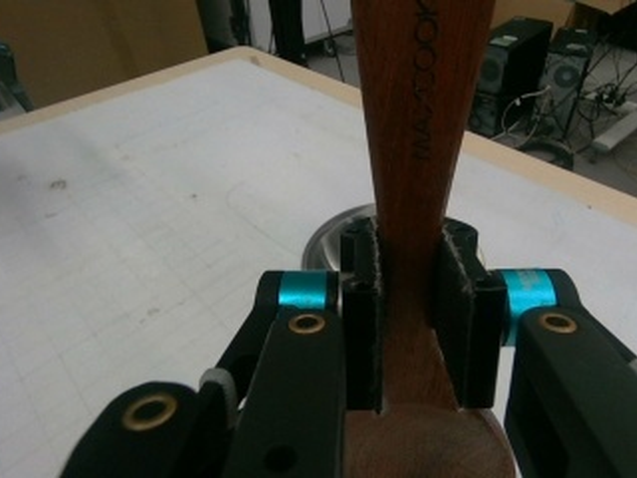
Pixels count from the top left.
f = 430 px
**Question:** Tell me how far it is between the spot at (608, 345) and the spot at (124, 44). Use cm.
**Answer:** 214.0 centimetres

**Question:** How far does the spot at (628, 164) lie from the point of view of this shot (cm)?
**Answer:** Around 150.3 centimetres.

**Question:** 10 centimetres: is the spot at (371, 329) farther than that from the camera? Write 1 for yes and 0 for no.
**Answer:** 0

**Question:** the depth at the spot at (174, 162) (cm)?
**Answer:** 50.3 centimetres.

